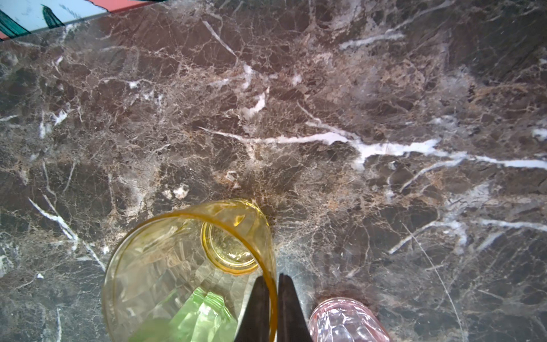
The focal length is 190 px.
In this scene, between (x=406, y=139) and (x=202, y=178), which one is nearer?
(x=406, y=139)

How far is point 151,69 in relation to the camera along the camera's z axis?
0.186 m

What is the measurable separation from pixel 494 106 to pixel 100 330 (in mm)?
418

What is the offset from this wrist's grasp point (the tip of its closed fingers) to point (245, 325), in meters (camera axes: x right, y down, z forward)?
(-0.007, -0.005, -0.032)

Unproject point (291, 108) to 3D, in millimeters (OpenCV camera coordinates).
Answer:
(18, -55, 166)

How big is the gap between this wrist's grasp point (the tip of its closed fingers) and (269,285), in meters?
0.014

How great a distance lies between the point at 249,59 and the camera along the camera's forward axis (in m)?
0.170

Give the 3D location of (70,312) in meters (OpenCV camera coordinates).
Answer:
(-0.231, 0.146, 0.221)

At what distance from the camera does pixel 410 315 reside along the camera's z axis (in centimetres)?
15.8

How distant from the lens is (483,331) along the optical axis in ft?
0.491

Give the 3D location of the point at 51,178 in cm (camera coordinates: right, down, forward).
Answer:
(-24.5, 0.2, 21.5)

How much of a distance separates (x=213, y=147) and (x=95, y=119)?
13.5 centimetres

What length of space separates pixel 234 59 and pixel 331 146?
4.43 inches

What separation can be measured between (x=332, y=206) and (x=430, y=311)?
0.111m

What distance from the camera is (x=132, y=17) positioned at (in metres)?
0.187

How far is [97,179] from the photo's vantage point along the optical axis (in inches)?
8.04

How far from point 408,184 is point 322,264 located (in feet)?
0.306

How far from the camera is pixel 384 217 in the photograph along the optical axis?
0.158 m

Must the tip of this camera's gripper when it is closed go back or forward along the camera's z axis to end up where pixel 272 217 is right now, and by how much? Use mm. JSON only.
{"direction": "forward", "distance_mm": 80}

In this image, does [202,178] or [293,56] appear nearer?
[293,56]

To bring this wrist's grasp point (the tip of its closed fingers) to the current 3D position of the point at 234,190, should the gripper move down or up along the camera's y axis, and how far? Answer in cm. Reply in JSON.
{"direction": "up", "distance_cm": 3.8}

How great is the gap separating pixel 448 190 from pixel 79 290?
37.7 cm

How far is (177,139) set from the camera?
0.186 meters

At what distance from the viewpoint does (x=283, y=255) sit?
0.174 meters
